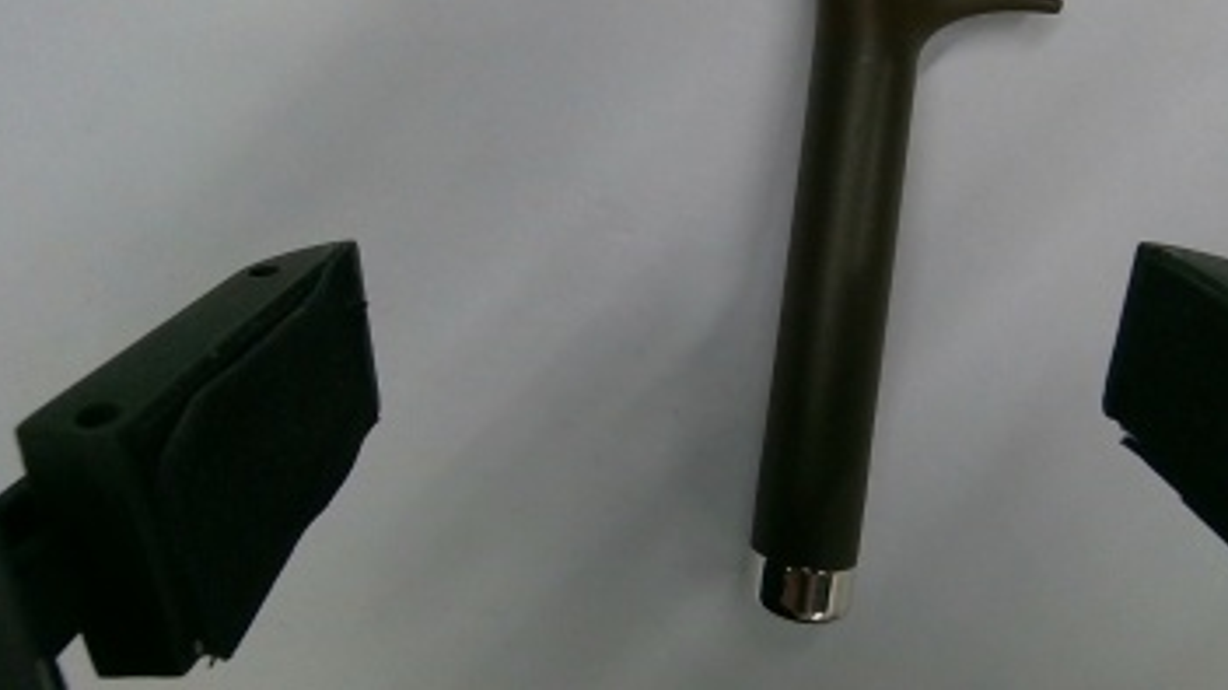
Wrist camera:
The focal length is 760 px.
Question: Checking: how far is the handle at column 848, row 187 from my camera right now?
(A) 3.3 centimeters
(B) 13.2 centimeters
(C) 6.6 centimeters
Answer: (B)

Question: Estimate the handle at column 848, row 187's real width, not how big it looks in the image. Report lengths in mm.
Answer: 17 millimeters

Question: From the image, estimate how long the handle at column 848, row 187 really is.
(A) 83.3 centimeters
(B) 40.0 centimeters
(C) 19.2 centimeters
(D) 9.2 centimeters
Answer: (D)

